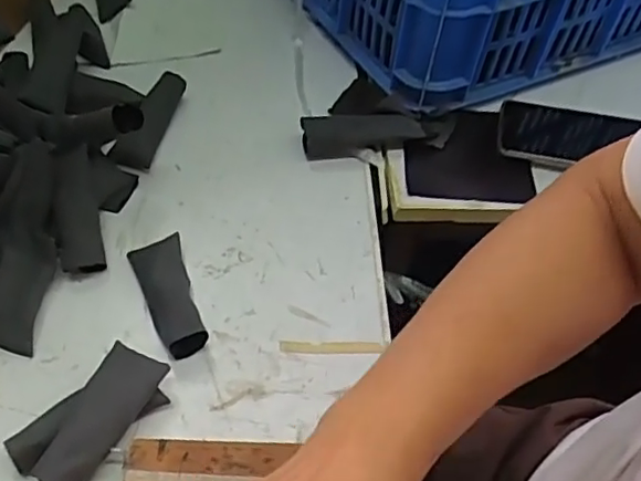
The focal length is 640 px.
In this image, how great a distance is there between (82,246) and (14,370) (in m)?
0.110

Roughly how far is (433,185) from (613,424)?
0.798 ft

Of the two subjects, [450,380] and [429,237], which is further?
[429,237]

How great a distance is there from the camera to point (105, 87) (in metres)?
0.605

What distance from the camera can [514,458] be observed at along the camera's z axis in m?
0.469

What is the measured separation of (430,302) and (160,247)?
256 millimetres

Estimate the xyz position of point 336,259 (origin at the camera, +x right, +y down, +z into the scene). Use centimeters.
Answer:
(1.0, 1.6, 52.3)

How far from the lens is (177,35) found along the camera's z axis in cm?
69.8

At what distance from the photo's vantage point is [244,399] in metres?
0.439

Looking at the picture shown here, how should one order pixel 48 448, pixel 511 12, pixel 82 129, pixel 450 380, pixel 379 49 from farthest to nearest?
pixel 379 49 > pixel 511 12 > pixel 82 129 > pixel 48 448 > pixel 450 380

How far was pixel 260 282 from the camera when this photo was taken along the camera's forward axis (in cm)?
50.2

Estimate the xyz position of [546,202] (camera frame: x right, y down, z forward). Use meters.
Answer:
(0.111, -0.017, 0.343)

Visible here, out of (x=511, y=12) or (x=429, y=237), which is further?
(x=429, y=237)

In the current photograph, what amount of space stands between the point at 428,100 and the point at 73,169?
318mm

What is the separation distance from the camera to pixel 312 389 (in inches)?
17.58

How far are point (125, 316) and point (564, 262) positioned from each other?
0.306 meters

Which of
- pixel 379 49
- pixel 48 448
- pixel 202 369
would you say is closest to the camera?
pixel 48 448

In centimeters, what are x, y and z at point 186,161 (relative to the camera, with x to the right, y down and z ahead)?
(-12.4, -7.0, 58.2)

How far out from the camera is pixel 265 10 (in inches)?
28.45

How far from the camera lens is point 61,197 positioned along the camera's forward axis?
19.79 inches

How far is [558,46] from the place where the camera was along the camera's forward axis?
2.140 feet

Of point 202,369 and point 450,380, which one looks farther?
point 202,369

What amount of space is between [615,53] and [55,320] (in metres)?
0.589
